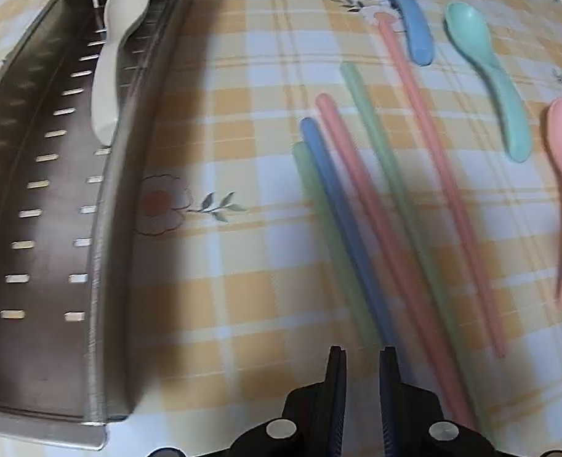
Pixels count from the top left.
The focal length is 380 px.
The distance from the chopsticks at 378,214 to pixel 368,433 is 9 cm.
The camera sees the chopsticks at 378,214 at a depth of 16 cm.
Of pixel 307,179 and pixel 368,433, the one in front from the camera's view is pixel 368,433.
